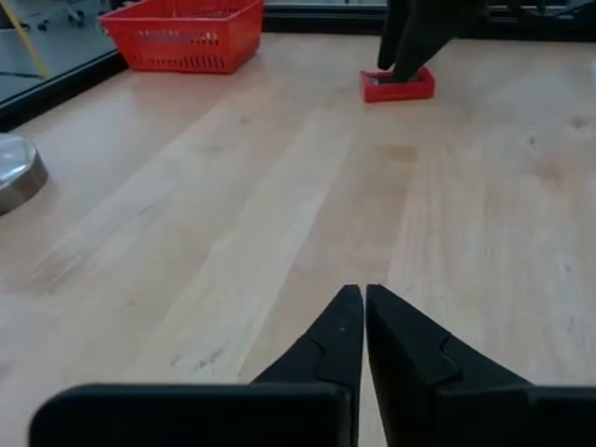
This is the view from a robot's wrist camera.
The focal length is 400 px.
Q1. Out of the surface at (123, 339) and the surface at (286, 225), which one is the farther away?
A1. The surface at (286, 225)

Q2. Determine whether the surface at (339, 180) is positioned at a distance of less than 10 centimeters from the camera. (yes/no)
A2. No

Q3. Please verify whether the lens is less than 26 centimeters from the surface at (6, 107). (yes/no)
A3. No

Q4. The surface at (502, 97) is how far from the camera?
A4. 34.5 centimeters

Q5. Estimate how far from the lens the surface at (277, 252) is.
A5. 21.7 centimeters

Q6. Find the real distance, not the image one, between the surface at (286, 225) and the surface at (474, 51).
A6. 35.2 centimeters

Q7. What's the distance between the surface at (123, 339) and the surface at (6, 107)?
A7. 30.6 centimeters

